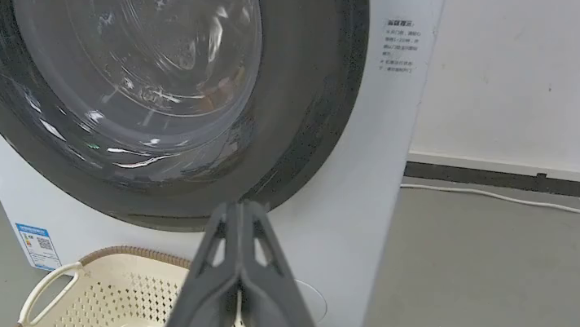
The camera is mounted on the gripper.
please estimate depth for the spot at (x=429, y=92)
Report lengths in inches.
approximately 37.8 inches
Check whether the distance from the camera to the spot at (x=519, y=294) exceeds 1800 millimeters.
no
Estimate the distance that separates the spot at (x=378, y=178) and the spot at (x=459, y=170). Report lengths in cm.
approximately 65.5 centimeters
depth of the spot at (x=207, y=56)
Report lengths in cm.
approximately 45.8 centimeters
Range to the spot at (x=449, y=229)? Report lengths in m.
approximately 0.913 meters
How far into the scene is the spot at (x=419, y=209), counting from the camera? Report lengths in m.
approximately 0.969 meters
